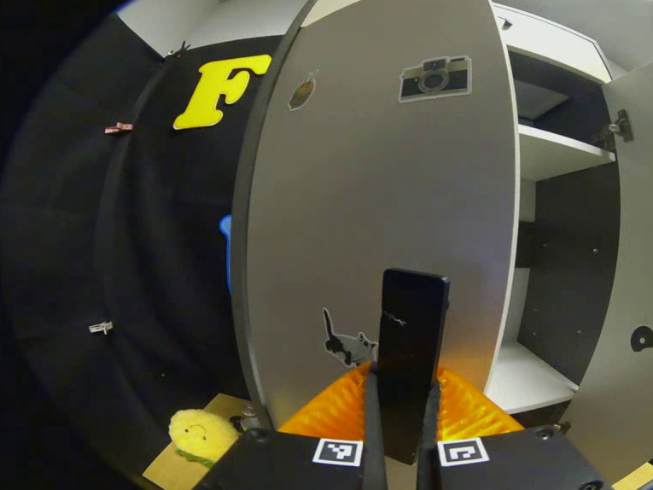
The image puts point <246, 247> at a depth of 29.7 centimeters.
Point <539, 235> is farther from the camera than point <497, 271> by 36.3 centimeters.
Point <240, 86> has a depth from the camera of 68.9 centimeters.
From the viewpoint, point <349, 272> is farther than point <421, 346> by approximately 8.8 centimeters.
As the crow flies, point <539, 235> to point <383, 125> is 53.9 centimeters.
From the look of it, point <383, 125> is 17.5 centimeters from the camera.
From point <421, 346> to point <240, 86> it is 89.3 centimeters.
